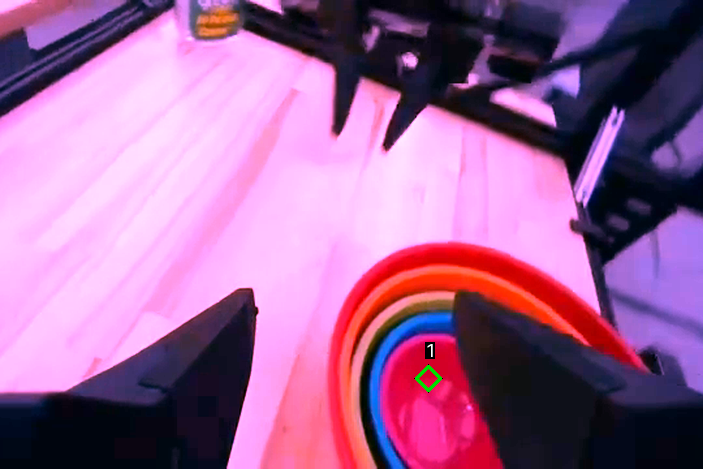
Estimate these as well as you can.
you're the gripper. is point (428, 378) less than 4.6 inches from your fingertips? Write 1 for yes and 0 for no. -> 0
